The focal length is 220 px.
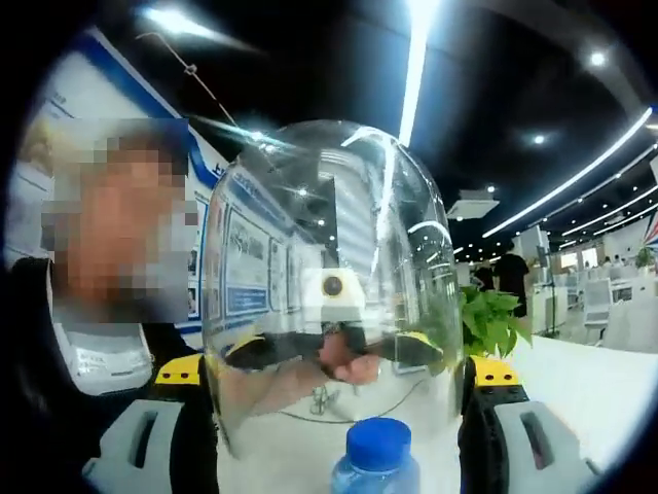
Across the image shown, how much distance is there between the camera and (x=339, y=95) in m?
1.770

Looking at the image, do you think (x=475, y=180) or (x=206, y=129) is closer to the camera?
(x=206, y=129)

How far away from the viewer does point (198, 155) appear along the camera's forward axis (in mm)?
1626

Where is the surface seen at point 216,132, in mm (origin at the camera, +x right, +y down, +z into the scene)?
(-1270, -1259, 1761)

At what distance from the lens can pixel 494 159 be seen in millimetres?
2260

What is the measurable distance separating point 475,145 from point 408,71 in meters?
1.583

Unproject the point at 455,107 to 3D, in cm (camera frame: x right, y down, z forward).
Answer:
(125.6, -154.9, 168.8)

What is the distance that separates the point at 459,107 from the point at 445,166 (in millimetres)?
1091

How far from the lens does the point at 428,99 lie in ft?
5.516

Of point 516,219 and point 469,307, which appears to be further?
point 516,219

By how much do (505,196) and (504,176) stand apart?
601 millimetres

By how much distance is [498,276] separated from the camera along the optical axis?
2.833 m

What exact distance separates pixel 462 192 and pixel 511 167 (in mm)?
1048

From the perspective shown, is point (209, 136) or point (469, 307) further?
point (209, 136)

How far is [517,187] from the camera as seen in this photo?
262.3 centimetres

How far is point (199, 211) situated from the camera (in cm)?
172.6

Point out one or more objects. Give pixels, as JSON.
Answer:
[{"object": "clear cover", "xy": [329, 287]}]

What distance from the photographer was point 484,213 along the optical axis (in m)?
3.432
